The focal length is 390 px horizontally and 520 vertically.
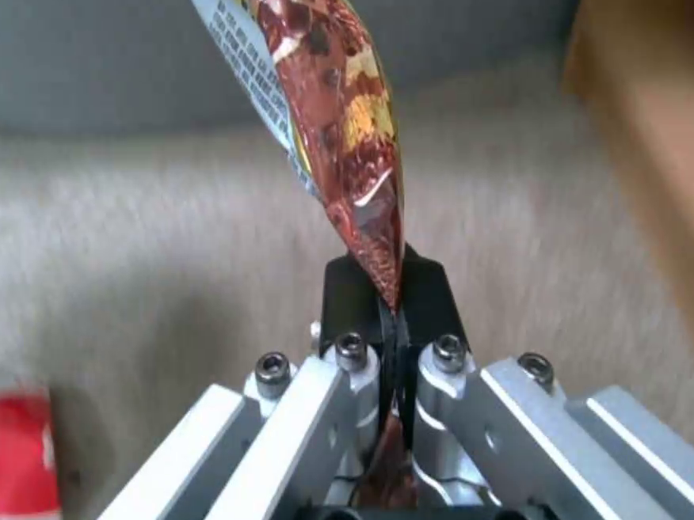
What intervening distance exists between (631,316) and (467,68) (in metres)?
0.265

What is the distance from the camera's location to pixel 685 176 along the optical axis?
1.032 ft

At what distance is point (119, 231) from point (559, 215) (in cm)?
45.0

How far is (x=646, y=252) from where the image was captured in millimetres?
355

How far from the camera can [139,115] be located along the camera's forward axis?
1.399 ft

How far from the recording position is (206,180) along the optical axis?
0.425 meters

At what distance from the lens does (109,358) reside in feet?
1.126

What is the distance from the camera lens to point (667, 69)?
367 millimetres

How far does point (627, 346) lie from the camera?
12.59 inches

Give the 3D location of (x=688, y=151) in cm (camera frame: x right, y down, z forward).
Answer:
(28.9, -6.9, 32.5)

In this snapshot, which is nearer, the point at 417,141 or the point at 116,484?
the point at 116,484

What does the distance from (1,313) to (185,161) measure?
8.09 inches

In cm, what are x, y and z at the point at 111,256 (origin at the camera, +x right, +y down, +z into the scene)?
(-24.0, -0.3, 38.7)

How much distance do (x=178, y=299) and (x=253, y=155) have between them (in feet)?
0.492

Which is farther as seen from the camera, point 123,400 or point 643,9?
point 643,9

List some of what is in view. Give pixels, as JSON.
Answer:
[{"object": "wrapper", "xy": [334, 119]}]

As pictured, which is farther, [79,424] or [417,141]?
[417,141]

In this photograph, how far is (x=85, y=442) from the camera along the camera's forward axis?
314 millimetres
